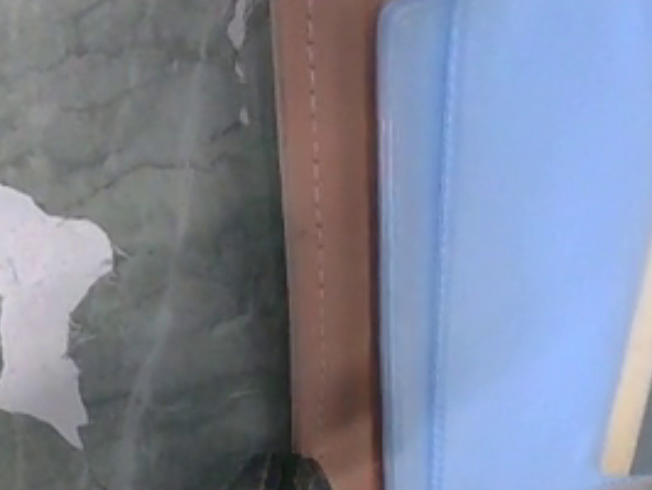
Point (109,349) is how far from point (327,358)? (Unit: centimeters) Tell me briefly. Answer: The distance separating point (327,358) and point (109,349) is roughly 3.1 centimeters.
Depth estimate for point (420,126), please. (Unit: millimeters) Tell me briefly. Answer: In camera coordinates, point (420,126) has a depth of 129 millimeters.
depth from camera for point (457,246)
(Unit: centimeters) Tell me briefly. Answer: From the viewpoint of this photo, point (457,246) is 13.7 centimeters away.
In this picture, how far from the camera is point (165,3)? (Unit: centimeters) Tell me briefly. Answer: The depth of point (165,3) is 11.7 centimeters.
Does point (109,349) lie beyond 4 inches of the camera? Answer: Yes.
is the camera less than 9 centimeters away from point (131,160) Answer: No.
